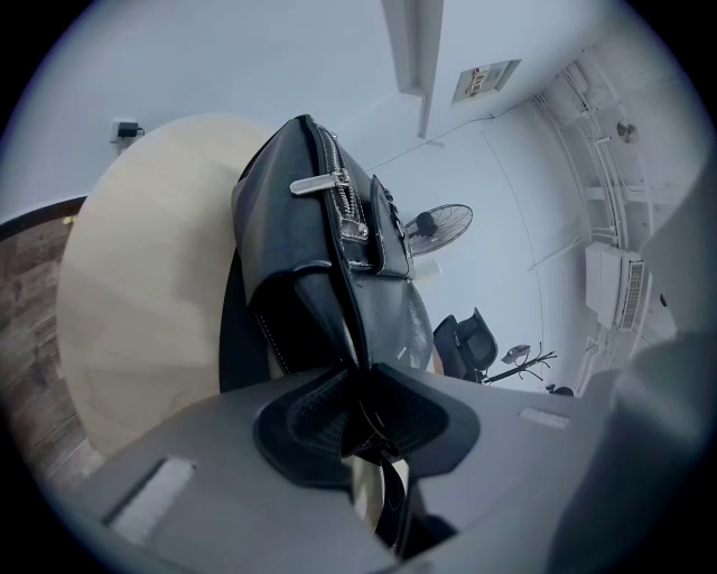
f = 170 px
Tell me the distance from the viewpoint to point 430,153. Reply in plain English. In this image, the depth of point 430,153 is roughly 1237 mm.
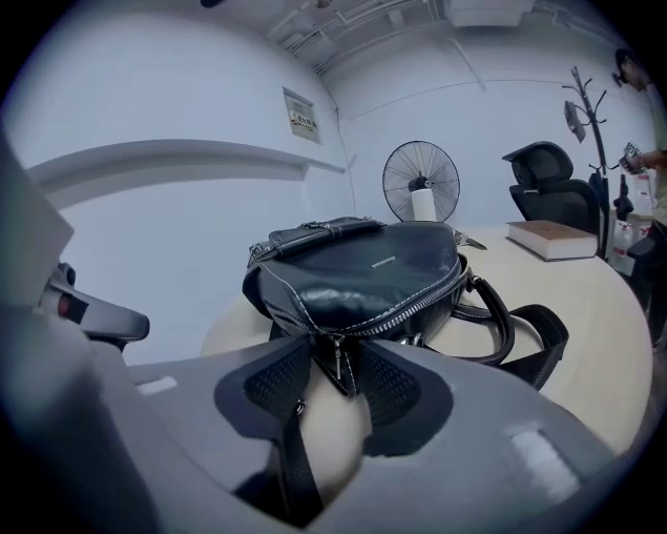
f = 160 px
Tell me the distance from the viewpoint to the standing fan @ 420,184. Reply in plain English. In this image, the depth of the standing fan @ 420,184 is roughly 1147 mm.
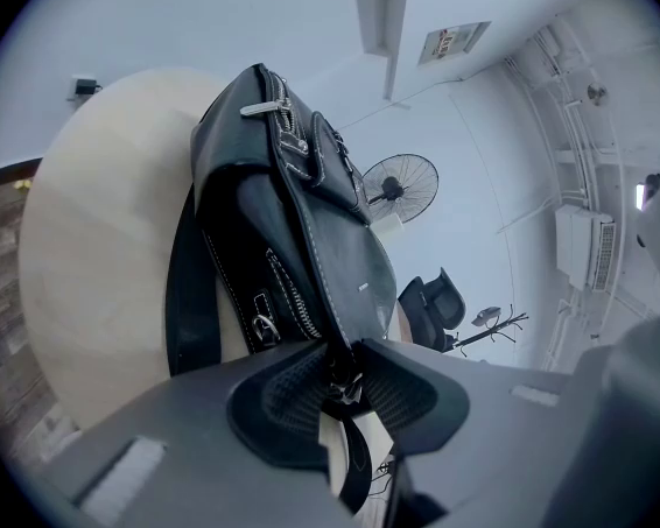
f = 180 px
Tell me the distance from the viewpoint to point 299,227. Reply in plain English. In this image, the depth of point 299,227 is roughly 101 mm.
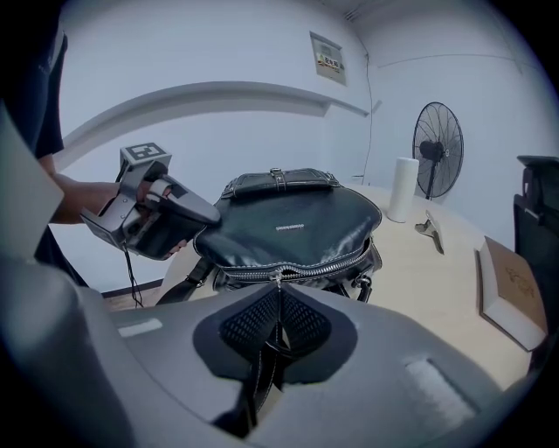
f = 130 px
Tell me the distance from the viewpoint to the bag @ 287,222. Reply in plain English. In this image, the depth of the bag @ 287,222 is roughly 176 mm.
